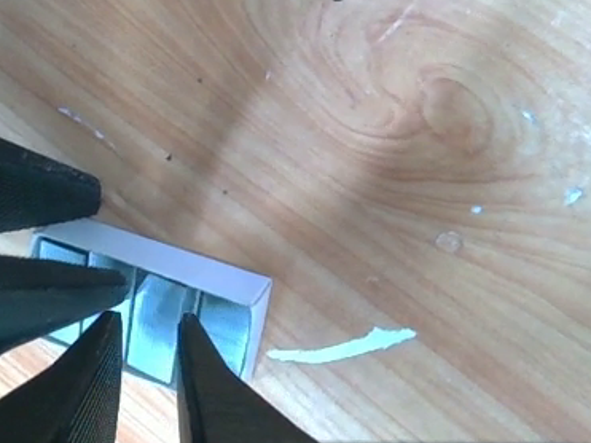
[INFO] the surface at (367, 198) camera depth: 14 cm
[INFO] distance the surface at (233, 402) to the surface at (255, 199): 6 cm
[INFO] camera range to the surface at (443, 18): 13 cm
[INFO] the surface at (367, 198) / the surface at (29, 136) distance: 8 cm
